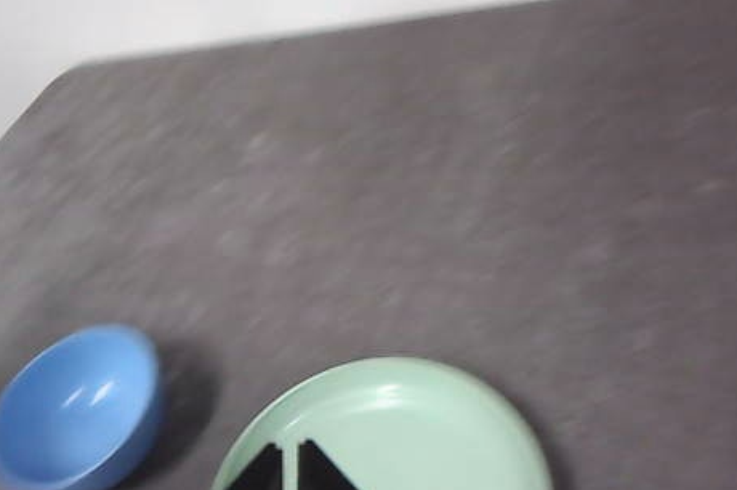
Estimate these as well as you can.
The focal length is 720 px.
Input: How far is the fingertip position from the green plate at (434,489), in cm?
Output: 32.2 centimetres
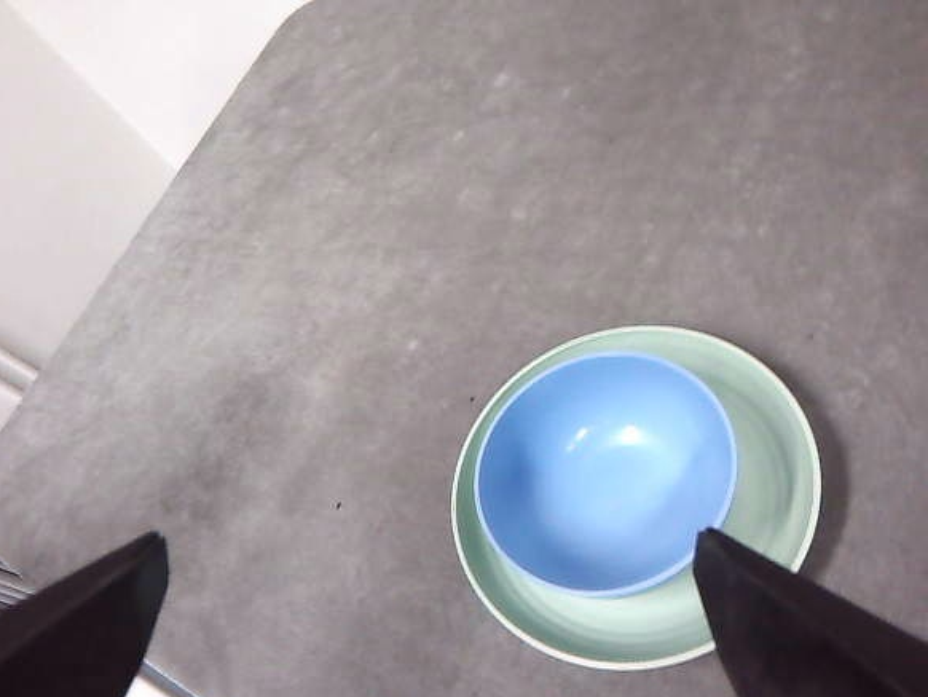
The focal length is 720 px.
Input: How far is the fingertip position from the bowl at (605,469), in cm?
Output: 31.5 centimetres
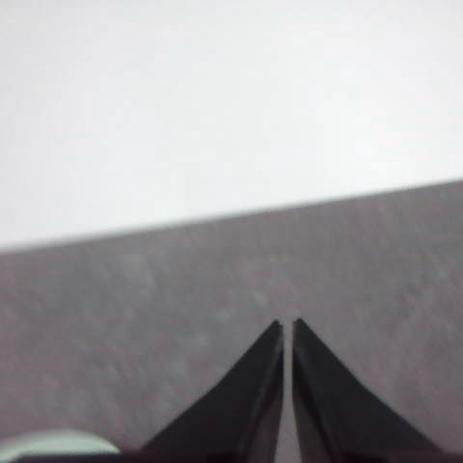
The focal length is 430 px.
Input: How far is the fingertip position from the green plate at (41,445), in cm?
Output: 30.3 centimetres
